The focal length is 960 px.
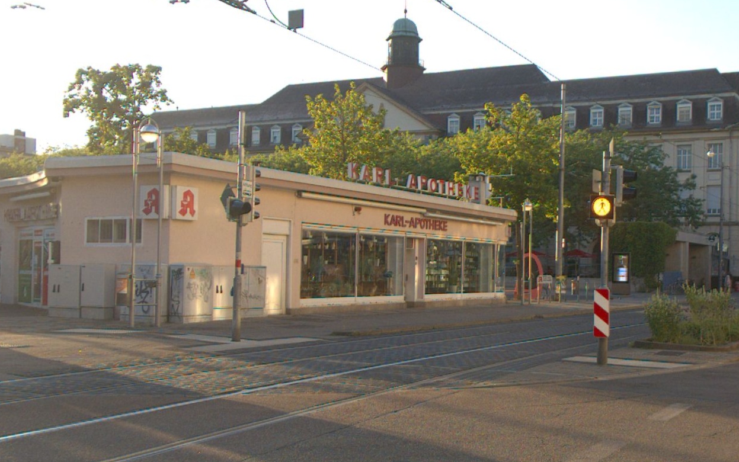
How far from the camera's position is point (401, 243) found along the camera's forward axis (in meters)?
34.9

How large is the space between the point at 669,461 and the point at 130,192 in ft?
65.4

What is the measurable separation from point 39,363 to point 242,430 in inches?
252

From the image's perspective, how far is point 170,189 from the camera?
2436 centimetres

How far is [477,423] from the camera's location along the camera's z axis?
8.85 m

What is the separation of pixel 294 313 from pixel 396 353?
11767 millimetres

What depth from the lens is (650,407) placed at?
1011 cm

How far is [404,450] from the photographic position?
741 cm

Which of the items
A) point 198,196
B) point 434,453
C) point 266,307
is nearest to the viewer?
point 434,453

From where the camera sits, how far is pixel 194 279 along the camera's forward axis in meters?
24.2

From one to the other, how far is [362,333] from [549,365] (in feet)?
25.4

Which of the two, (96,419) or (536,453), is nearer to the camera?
(536,453)

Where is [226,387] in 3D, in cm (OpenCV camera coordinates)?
(-164, 171, 1107)

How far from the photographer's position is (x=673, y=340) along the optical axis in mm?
18165

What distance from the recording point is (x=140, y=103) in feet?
150

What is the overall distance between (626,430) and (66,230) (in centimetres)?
2055

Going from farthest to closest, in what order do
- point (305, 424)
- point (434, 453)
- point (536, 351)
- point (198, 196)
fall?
point (198, 196)
point (536, 351)
point (305, 424)
point (434, 453)

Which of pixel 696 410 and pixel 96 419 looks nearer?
pixel 96 419

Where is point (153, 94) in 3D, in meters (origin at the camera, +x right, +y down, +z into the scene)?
(-9.97, -6.03, 45.43)

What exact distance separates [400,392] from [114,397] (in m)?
3.10

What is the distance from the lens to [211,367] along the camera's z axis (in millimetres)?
13417

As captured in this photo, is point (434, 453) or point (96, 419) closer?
point (434, 453)

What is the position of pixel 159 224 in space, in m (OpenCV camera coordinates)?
(-4.89, -0.13, 22.84)
